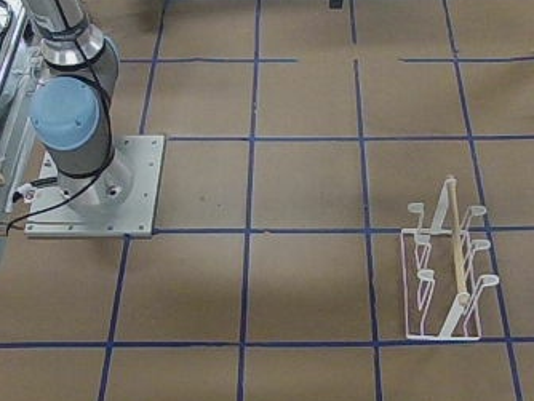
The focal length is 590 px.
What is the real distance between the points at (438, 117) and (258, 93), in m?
0.417
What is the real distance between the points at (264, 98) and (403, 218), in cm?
44.4
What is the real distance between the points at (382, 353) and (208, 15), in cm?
99.5
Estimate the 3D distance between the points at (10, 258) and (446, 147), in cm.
93.0
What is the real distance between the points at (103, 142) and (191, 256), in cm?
26.7
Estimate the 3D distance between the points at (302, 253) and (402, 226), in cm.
20.7
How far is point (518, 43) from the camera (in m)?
1.443
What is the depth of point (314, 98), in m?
1.352
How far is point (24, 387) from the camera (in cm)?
102.7
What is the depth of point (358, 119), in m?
1.320
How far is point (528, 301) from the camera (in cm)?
109.6
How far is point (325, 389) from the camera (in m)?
1.020
